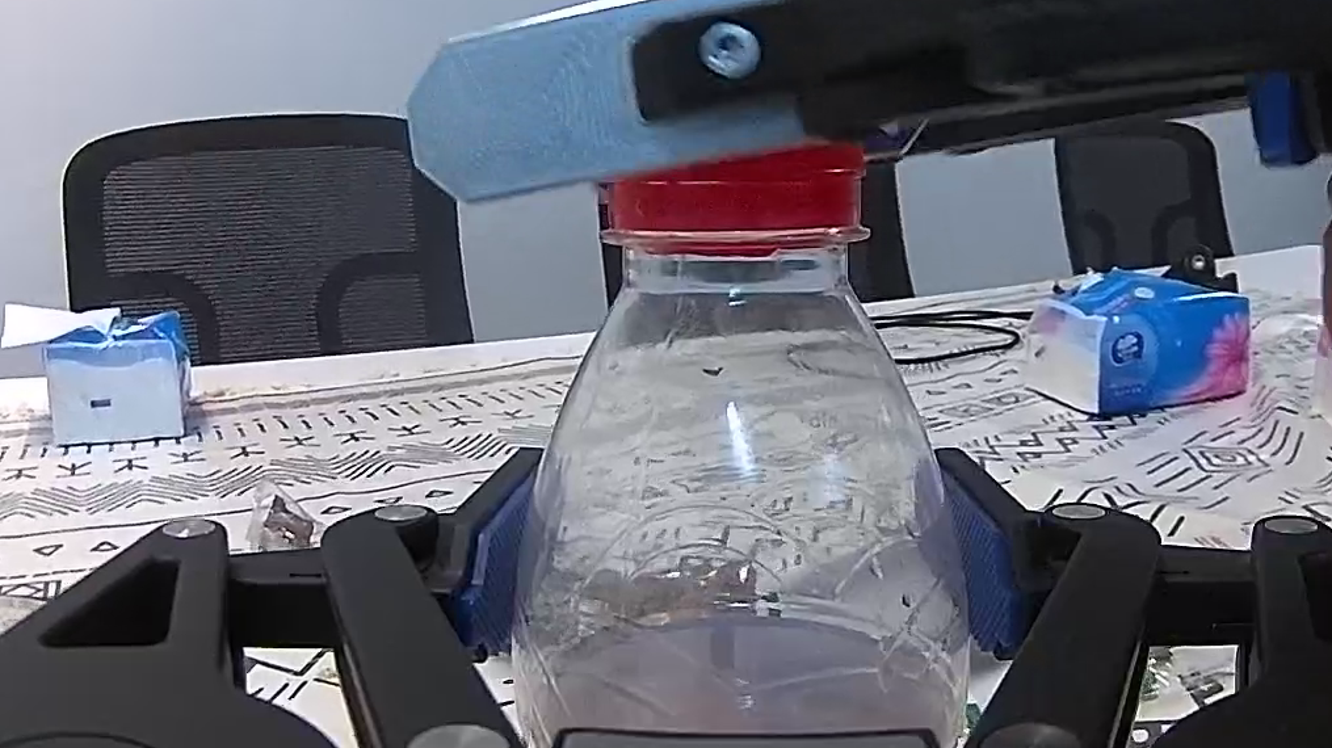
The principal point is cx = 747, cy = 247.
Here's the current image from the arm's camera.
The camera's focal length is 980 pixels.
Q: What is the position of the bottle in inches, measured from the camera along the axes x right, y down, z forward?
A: (-0.1, 1.2, 4.0)
